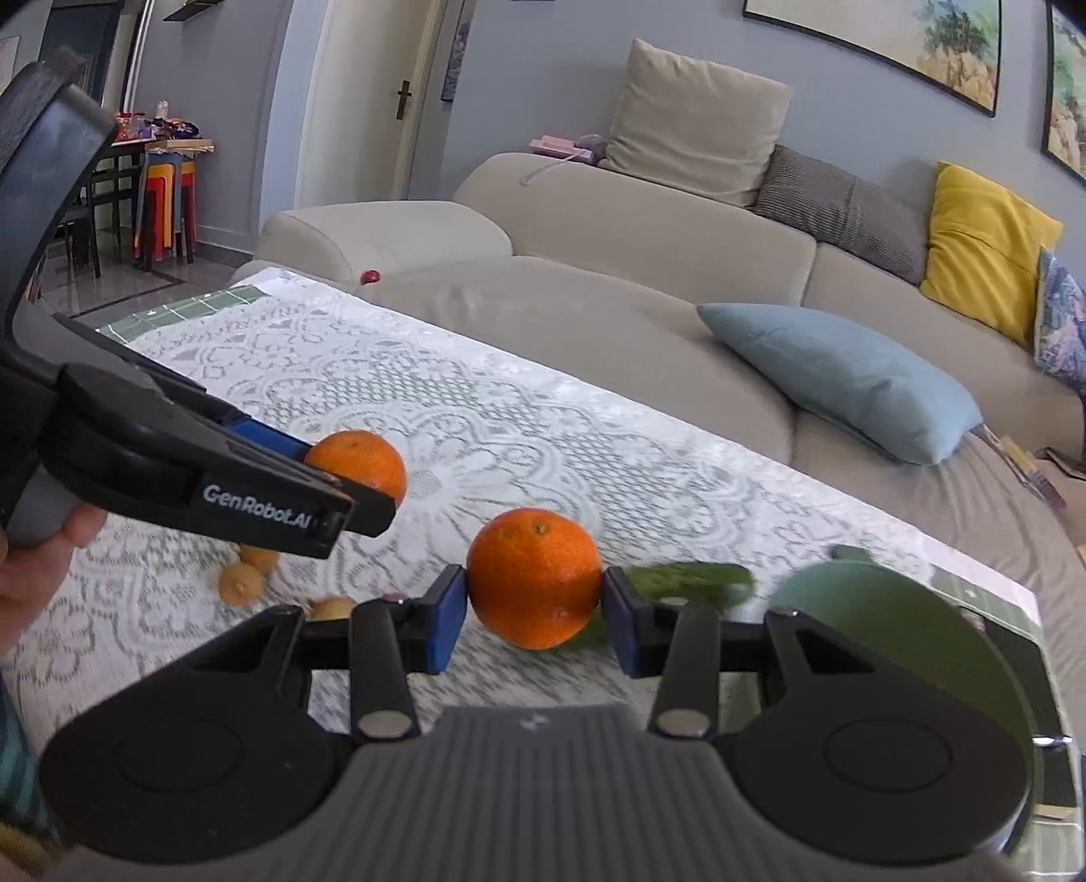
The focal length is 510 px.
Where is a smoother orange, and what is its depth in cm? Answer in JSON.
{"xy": [533, 564], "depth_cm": 13.5}
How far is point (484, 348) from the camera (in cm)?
60.9
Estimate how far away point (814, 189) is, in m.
1.02
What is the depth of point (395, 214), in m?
1.00
